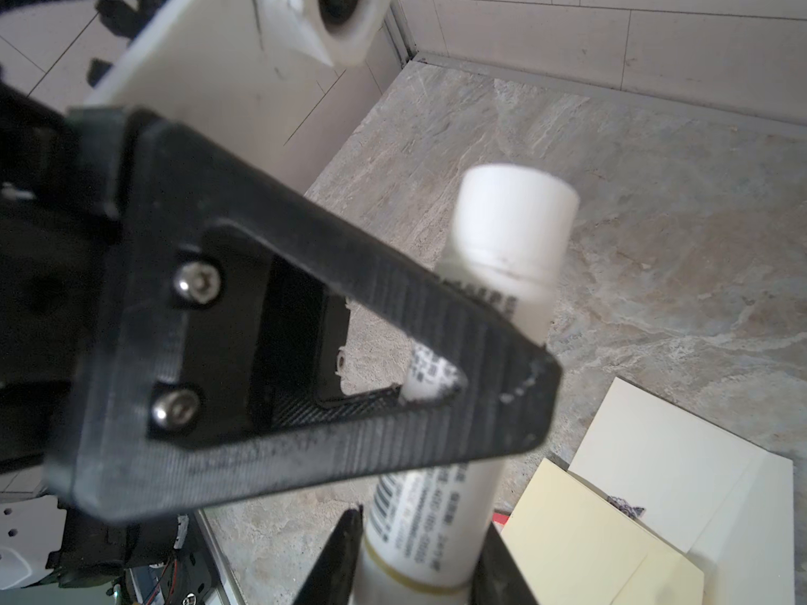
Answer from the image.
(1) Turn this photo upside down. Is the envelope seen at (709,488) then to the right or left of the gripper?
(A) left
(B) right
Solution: A
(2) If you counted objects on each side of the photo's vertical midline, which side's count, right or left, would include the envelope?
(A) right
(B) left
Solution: A
